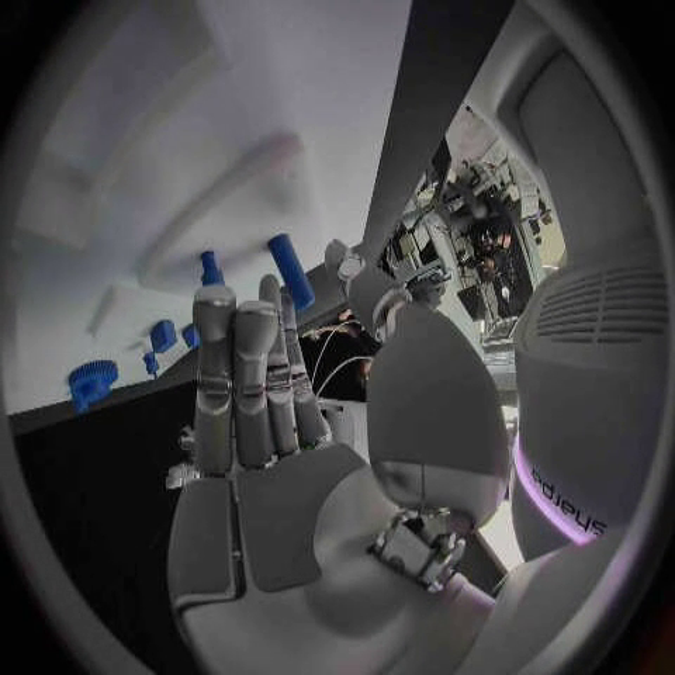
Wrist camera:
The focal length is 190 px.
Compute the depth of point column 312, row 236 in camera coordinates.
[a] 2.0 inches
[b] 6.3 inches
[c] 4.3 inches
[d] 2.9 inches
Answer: b
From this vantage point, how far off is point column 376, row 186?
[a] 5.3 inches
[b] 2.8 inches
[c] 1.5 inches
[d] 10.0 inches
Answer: a
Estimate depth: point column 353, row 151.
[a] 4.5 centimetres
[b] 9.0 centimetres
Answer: b
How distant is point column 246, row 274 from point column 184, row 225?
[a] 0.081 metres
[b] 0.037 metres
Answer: a
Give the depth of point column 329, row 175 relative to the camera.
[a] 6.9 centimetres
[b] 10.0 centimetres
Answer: b
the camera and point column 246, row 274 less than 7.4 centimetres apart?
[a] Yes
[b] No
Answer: b
